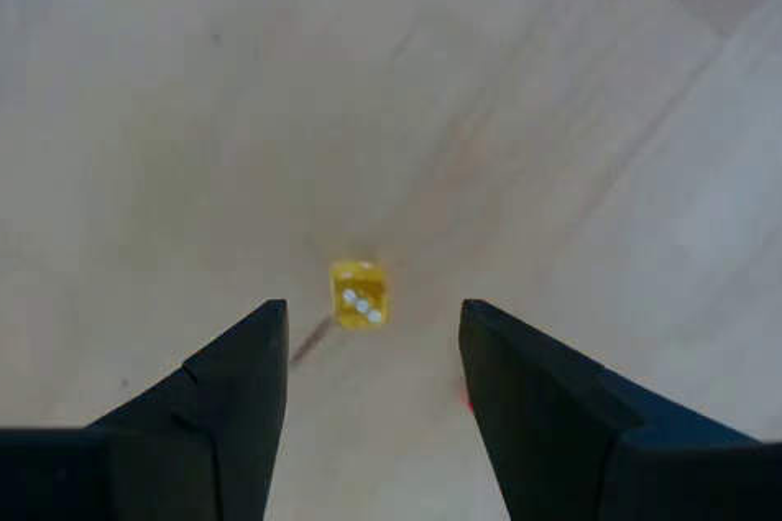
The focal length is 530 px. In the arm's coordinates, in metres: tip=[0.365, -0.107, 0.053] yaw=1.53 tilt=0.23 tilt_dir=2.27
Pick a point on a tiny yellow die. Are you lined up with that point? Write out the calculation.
Tiny yellow die: at (357, 276)
Where the gripper would land: (321, 254)
Gap right in the picture ≈ 0.007 m
Gap up in the picture ≈ -0.004 m
Picture right, in the arm's axes = (cos(yaw), sin(yaw)) = (cos(1.53), sin(1.53)) = (0.041, 0.999)
Picture up, in the arm's axes = (-sin(yaw), cos(yaw)) = (-0.999, 0.041)
Move = gap right × picture right + gap up × picture up = 0.007 × (0.041, 0.999) + (-0.004) × (-0.999, 0.041) = (0.004, 0.007) m
Goal = tip + move = (0.365, -0.107) + (0.004, 0.007) = (0.369, -0.100) m
Length of the move = √(0.004² + 0.007²) = 0.008 m
Lined up (within 0.02 m)? 0.008 < 0.02, so yes
